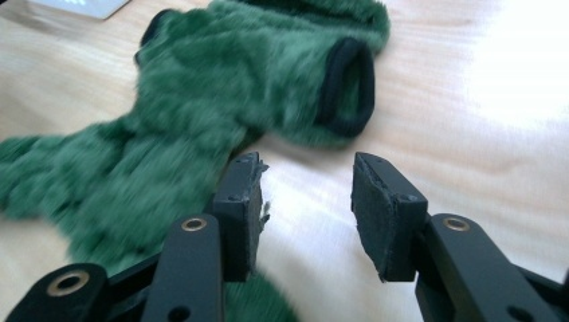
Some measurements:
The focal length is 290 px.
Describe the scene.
A fuzzy green garment with black trim lies on a light wood-look surface. Two black gripper fingers reach in from the bottom, and the corner of a whitish object shows at the top left.
Please report how much more distance separates the camera from the spot at (93, 22) than from the spot at (391, 89). A rough figure will do.
14cm.
Which is further into the scene, the spot at (188, 67) or the spot at (353, 290)?
The spot at (188, 67).
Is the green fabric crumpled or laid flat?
The green fabric is crumpled.
dist the spot at (495, 234) to the dark-rimmed sleeve at (348, 86)? A rough figure will do.
9cm.
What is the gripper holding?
Nothing.
closer one? the spot at (454, 153) / the spot at (495, 234)
The spot at (495, 234).
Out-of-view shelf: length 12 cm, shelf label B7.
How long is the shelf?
The shelf is 12 cm long.
